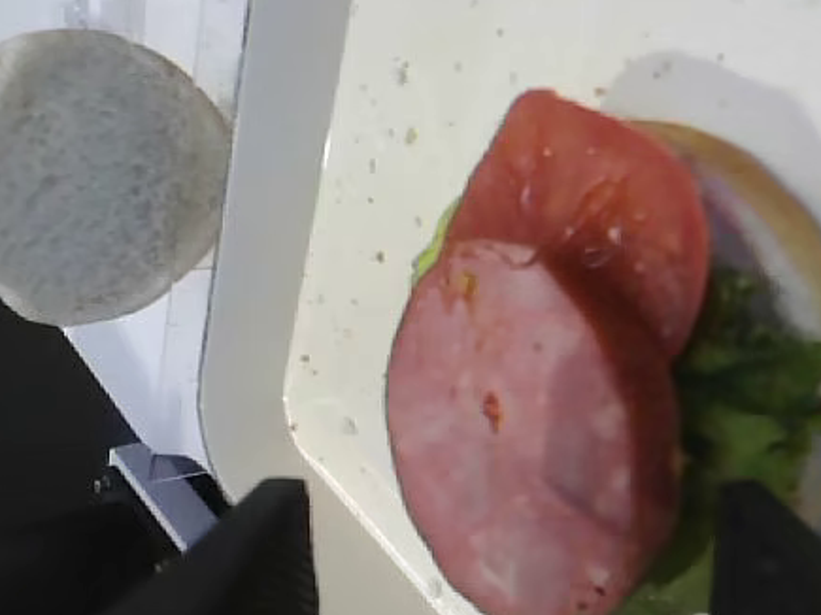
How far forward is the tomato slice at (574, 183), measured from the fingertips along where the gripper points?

Approx. 51 mm

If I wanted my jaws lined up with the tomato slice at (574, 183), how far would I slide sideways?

11 mm to the right

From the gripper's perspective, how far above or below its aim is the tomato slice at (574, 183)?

35 mm up

